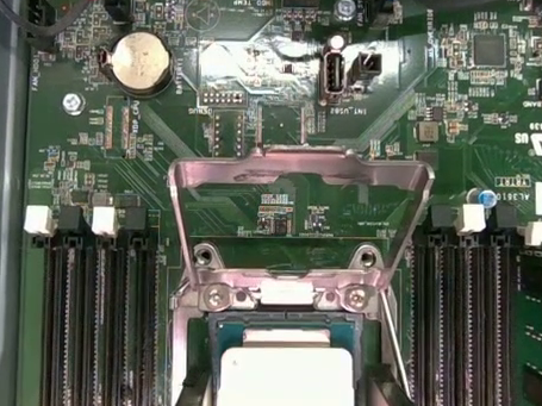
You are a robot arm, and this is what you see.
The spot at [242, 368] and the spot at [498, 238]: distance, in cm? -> 9.3 centimeters.
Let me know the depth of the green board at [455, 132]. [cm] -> 16.6 centimeters.
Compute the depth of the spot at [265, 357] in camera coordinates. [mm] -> 153 millimeters.
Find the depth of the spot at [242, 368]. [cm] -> 15.2 centimeters.
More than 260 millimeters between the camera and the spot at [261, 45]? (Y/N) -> N.
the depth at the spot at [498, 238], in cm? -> 15.4 centimeters.
